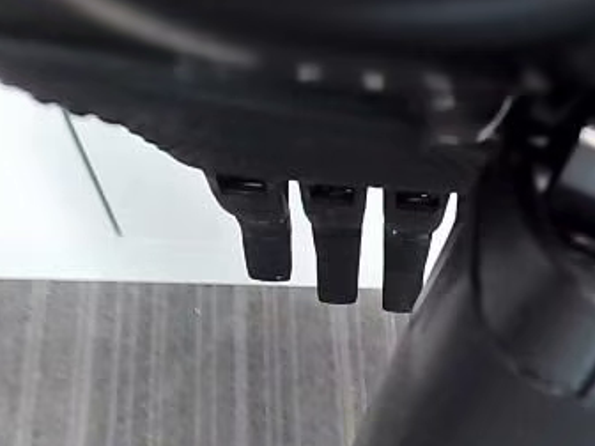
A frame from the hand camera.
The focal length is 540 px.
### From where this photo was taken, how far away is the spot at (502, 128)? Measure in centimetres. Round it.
6 cm

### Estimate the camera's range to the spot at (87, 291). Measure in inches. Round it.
26 in

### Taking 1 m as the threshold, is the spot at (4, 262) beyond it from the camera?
No

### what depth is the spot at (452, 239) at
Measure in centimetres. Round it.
7 cm

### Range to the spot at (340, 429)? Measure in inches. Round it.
24 in

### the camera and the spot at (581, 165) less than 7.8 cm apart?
Yes

